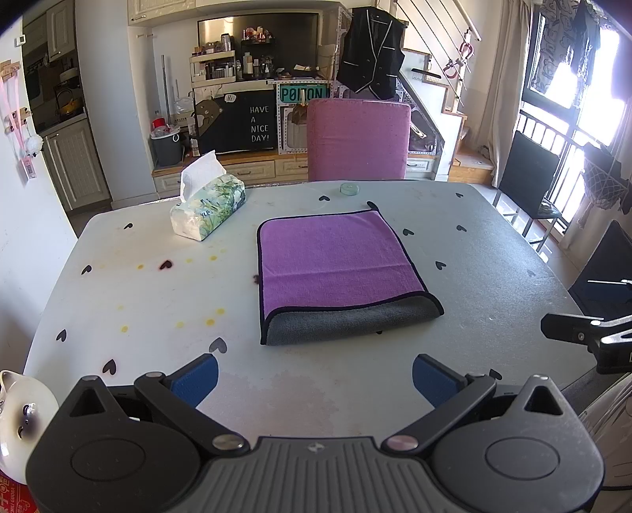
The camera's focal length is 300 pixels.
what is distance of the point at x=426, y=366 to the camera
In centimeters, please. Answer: 12.4cm from the camera.
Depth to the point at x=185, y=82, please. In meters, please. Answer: The point at x=185, y=82 sits about 1.847m away.
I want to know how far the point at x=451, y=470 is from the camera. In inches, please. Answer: Looks like 1.9in.
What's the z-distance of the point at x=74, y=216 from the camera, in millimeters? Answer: Around 1955mm.
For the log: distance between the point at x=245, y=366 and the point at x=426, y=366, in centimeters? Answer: roughly 32.2cm
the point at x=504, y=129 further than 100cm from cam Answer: yes
